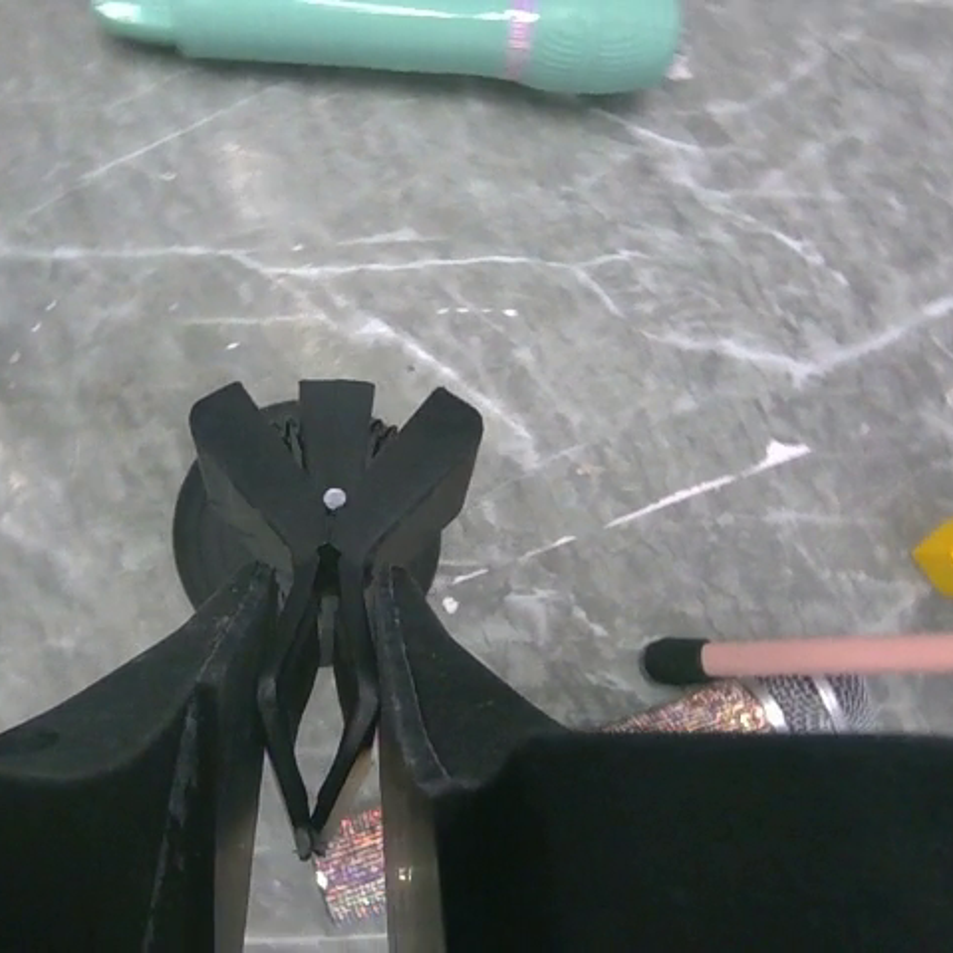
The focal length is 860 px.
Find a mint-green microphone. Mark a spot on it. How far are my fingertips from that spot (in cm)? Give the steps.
Where the fingertips would meet: pixel (321, 581), depth ≈ 14.9 cm
Mint-green microphone: pixel (588, 48), depth ≈ 34.2 cm
Ahead = object depth − fingertip depth = 34.2 − 14.9 = 19.3 cm
Right of the fingertips ≈ 9.9 cm
Down from the fingertips ≈ -18.8 cm
Total distance = √(ahead² + right² + down²) = √(19.3² + 9.9² + (-18.8)²) = 28.7 cm
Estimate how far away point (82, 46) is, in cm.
36.3
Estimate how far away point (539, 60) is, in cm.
34.7
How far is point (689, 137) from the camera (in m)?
0.384
